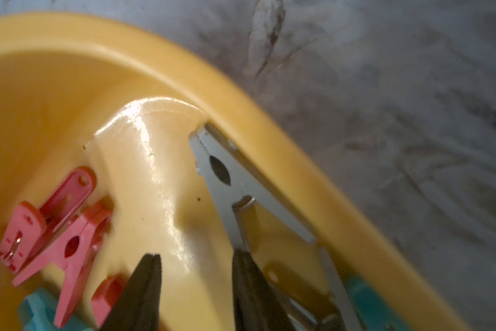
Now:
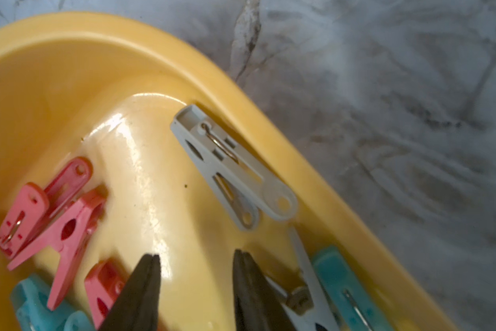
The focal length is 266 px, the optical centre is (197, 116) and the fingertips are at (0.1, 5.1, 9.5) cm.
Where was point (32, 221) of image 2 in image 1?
[30, 241]
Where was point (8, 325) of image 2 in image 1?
out of view
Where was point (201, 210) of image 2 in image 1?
[216, 225]
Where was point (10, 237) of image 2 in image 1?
[11, 254]
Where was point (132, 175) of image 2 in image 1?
[139, 186]
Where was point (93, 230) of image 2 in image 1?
[99, 246]
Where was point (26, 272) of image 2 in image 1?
[32, 286]
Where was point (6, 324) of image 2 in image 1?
out of view
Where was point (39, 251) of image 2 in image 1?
[43, 267]
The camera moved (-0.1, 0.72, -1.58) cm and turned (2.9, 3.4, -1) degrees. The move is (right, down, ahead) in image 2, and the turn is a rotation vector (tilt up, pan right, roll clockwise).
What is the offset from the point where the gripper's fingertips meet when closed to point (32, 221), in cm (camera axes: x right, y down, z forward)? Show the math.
Match in image 1: (30, 241)
Lens distortion: small
Without the rotation = (30, 241) rotated by (-2.9, -3.4, 1) degrees = (0, 260)
Disparity in y = 260 - 221 = 39 px
Pixels from centre = 260 - 116 = 144 px
Depth = (focal length × move down - pixels from centre × move ahead) / disparity = (266 × 0.72 - 144 × (-1.58)) / 39 = (191.52 - (-227.52)) / 39 = 419.04 / 39 = 10.7 cm
Right of the camera ≈ -6.6 cm
Down from the camera ≈ 4.0 cm
Offset = (right, down, depth) - fingertips = (-6.6, 4.0, 10.7) - (0.1, 5.1, 9.5) = (-6.7, -1.1, 1.2) cm
Between the fingers? no
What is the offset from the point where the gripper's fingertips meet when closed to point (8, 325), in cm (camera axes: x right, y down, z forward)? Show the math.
Match in image 1: out of view, so can't triangulate
Depth by eye ≈ 12.5 cm
Right of the camera ≈ -8.9 cm
Down from the camera ≈ 9.2 cm
Offset = (right, down, depth) - fingertips = (-8.9, 9.2, 12.5) - (0.1, 5.1, 9.5) = (-9.0, 4.1, 3.0) cm
Between the fingers? no
